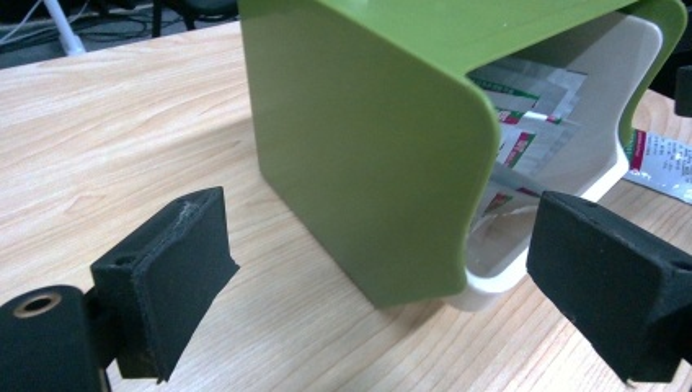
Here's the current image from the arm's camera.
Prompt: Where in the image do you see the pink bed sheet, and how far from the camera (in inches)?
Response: No pink bed sheet in view, so I can't say.

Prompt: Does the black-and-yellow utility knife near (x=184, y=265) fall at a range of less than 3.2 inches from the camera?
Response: I can't answer that: there isn't a black-and-yellow utility knife in the photo.

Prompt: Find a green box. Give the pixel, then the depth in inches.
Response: (x=359, y=155), 5.2 inches

